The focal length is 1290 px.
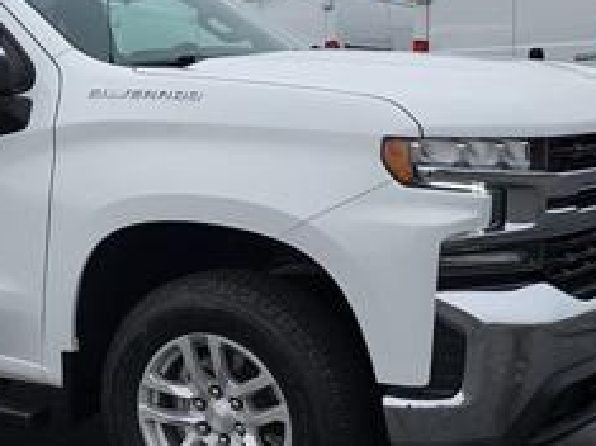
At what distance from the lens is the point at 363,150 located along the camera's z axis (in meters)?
3.51

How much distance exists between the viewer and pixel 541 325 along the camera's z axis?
3512 mm

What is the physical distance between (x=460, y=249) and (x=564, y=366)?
458 millimetres

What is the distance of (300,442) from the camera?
12.1ft

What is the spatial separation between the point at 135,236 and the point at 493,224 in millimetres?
1125

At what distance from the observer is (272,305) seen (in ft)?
12.2

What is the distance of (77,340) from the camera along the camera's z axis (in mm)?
4088

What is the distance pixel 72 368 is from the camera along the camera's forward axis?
13.6 feet

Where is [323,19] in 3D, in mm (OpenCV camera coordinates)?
(295, -2472, 15774)

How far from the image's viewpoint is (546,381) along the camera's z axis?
357 centimetres

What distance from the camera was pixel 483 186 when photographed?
3497mm

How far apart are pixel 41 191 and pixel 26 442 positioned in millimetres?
1478

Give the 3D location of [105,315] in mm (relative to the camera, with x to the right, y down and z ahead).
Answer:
(-635, 306, 4215)

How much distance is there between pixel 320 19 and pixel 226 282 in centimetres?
1226

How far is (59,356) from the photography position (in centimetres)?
411

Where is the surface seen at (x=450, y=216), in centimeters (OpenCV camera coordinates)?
(39, -2, 346)

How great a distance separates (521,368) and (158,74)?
1376mm

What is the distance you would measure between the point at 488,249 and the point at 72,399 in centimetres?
151
